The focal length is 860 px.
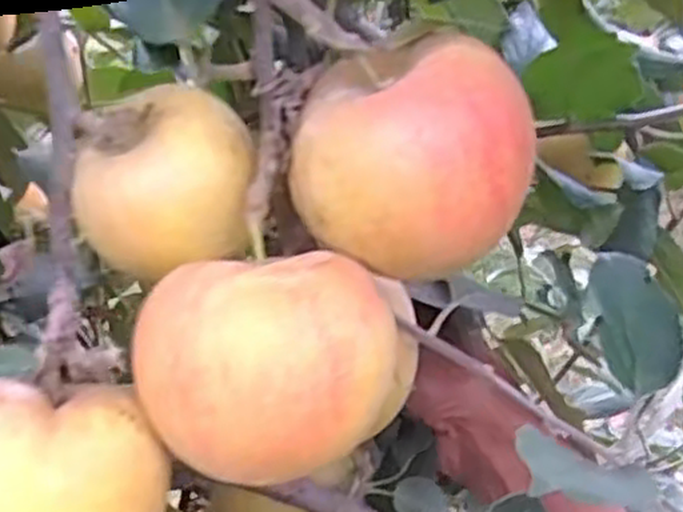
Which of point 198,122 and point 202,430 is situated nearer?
point 202,430

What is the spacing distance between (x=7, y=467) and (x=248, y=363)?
6.2 centimetres

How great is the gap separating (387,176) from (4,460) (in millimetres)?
116

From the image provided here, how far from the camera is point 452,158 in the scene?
22.0 cm

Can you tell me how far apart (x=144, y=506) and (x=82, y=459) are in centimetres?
2.2

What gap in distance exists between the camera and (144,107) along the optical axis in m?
0.256

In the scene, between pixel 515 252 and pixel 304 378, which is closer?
pixel 304 378

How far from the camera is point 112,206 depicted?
0.239 metres

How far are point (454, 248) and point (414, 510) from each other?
0.183 m

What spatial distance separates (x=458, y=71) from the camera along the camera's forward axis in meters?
0.228

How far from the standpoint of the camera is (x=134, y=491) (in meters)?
0.223

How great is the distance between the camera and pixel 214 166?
243 millimetres

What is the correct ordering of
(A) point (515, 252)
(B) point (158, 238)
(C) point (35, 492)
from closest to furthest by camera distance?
(C) point (35, 492) < (B) point (158, 238) < (A) point (515, 252)

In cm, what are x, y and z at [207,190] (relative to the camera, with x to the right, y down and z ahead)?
(-3.7, -1.9, 24.3)

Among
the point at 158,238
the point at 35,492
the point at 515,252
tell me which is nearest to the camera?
the point at 35,492

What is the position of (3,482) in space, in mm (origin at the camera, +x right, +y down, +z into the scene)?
(-80, 53, 207)

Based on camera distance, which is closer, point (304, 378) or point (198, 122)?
point (304, 378)

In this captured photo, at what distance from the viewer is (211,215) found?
0.245 m

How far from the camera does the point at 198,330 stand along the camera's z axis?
0.212m

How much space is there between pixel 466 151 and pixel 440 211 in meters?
0.017

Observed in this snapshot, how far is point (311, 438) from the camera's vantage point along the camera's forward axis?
0.715 ft

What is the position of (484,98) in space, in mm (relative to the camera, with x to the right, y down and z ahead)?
(38, -42, 226)
